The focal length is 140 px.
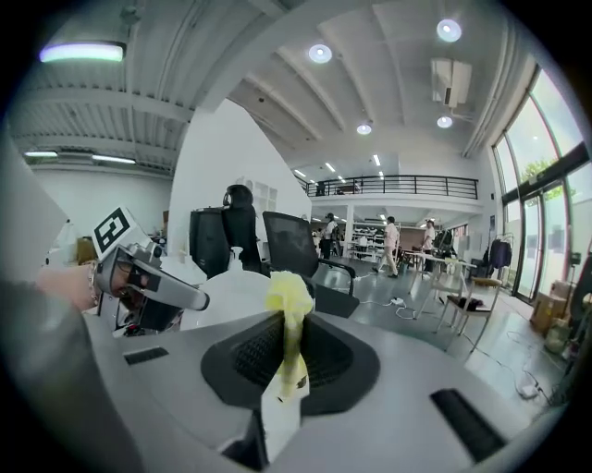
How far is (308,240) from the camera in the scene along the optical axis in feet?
3.75

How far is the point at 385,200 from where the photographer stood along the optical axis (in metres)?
4.72

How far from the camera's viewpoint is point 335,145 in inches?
214.09

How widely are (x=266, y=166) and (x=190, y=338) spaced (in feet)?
11.42

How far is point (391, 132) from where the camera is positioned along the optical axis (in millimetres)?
4102

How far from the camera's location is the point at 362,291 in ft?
7.06

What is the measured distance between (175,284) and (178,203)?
182.0 cm

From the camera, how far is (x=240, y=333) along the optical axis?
6.5 cm

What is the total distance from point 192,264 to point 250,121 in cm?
309.6

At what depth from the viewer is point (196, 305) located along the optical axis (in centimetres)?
14.4

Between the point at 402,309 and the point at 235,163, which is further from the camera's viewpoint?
the point at 235,163

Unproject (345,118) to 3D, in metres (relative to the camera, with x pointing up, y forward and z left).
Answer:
(5.192, 4.524, -2.075)

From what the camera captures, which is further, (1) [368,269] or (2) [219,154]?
(1) [368,269]

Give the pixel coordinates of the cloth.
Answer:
[289, 300]

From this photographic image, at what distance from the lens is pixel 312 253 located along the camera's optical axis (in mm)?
1120

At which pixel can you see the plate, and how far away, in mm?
(227, 295), 162 mm

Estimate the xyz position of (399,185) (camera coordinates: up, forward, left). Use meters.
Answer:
(2.247, 4.510, -4.038)

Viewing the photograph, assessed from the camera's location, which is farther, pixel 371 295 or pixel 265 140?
pixel 265 140

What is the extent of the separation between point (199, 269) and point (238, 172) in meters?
2.07
